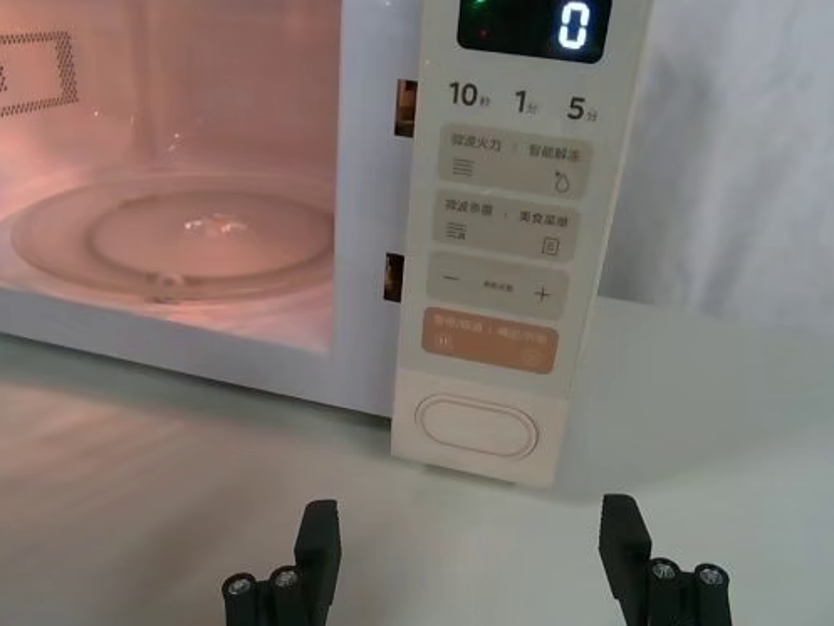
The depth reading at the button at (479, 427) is 31.0 centimeters.
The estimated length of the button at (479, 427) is 5.7 centimeters.
